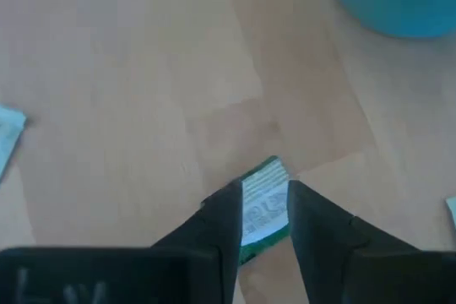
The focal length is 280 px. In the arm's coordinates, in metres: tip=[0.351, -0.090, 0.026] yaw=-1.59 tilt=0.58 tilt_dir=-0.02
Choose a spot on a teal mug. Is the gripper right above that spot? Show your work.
Teal mug: at (403, 18)
Where the gripper would land: (258, 201)
Offset right in the image ~ 0.074 m
Offset up in the image ~ 0.091 m
Image right, in the arm's axes = (cos(yaw), sin(yaw)) = (cos(-1.59), sin(-1.59)) = (-0.019, -1.000)
Image up, in the arm's axes = (-sin(yaw), cos(yaw)) = (1.000, -0.019)
Move = offset right * image right + offset up * image up = 0.074 * (-0.019, -1.000) + 0.091 * (1.000, -0.019) = (0.090, -0.076) m
New position = tip + move = (0.351, -0.090) + (0.090, -0.076) = (0.441, -0.166) m
Length of the move = sqrt(0.090**2 + (-0.076)**2) = 0.118 m
Lined up (within 0.02 m)? 0.118 >= 0.02, so no
